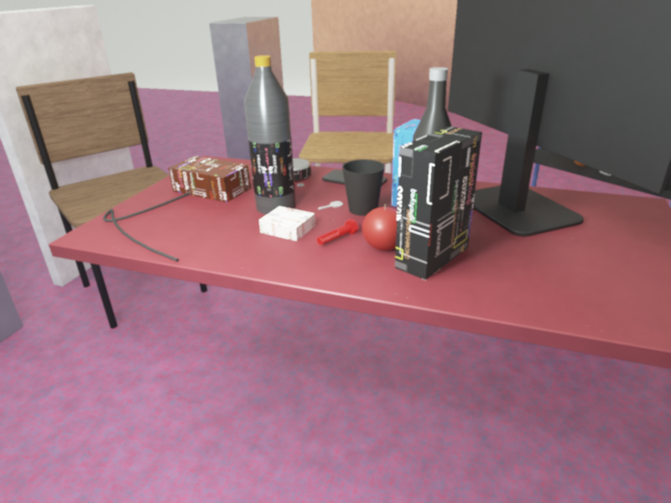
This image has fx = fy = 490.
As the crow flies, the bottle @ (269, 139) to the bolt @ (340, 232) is 0.233 m.
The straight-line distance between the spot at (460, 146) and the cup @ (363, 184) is 0.271 m.
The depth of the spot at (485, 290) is 0.778 m.
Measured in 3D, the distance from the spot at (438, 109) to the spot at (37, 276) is 2.119 m.
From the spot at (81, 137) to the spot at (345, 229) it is 1.481 m.
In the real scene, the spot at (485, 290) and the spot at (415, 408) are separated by 0.843 m, point to point.
